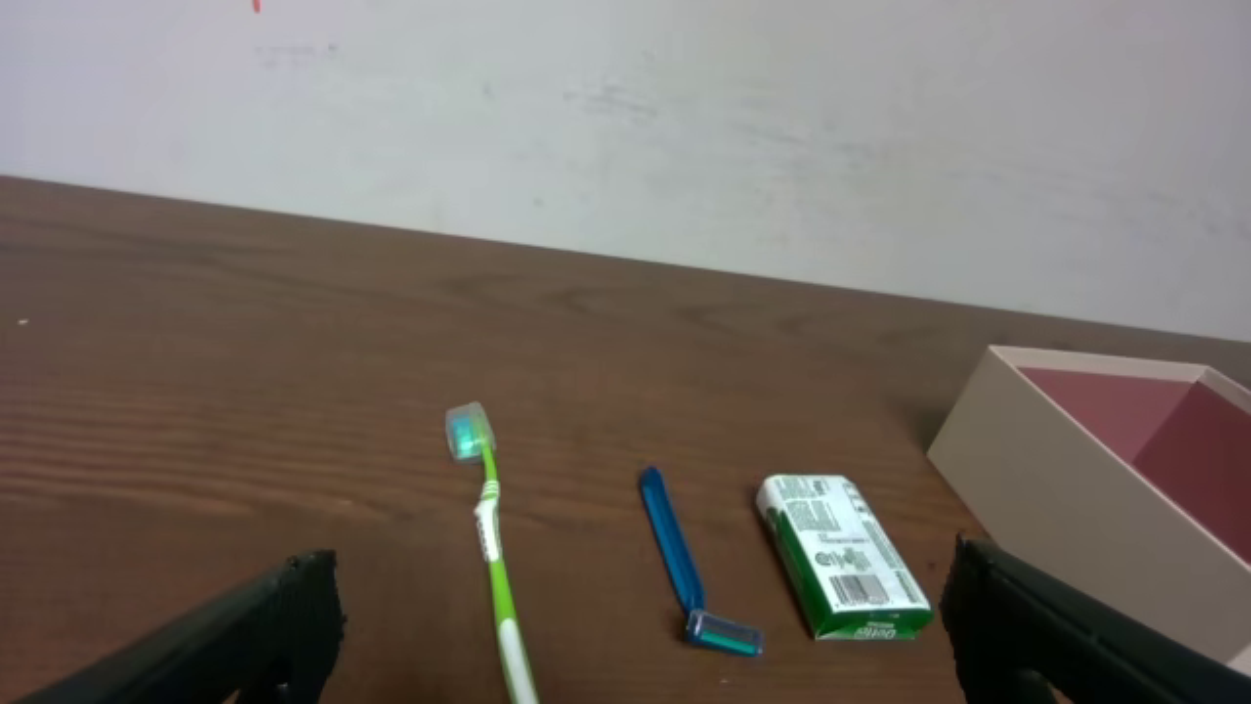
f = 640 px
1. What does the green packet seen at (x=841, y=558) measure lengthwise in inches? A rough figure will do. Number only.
3
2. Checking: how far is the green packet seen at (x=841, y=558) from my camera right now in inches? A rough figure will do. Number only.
12
